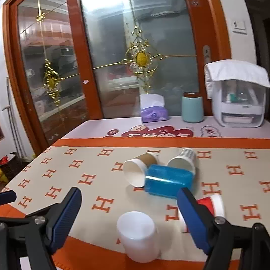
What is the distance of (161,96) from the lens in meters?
0.74

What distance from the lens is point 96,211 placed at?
310mm

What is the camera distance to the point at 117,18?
0.67 m

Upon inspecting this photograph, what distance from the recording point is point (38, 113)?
1.16m

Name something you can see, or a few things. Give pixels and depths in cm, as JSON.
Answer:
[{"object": "brown paper cup", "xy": [139, 167], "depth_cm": 35.4}, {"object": "white appliance", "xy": [239, 101], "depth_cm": 53.4}, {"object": "blue plastic cup", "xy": [167, 180], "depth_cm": 30.7}, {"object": "teal canister", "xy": [192, 108], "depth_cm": 65.6}, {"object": "white plastic cup", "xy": [138, 236], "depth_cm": 16.3}, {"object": "white patterned cup", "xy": [183, 161], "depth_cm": 33.2}]

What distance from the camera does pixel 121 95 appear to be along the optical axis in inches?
34.34

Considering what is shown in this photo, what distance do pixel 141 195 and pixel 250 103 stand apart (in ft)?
1.95

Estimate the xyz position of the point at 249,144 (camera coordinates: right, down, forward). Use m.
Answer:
(0.429, 0.022, 0.453)

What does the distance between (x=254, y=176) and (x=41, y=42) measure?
5.303ft

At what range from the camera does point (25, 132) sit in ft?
3.87

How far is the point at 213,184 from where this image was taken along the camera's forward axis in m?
0.33

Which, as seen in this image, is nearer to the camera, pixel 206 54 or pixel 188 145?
pixel 188 145

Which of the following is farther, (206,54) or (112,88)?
(112,88)

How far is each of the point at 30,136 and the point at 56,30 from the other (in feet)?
3.36

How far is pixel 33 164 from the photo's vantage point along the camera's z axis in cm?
54.2

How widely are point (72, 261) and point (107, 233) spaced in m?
0.10

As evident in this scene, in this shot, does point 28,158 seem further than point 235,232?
Yes

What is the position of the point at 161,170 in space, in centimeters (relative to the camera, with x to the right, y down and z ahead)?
(5.9, 7.7, 32.4)
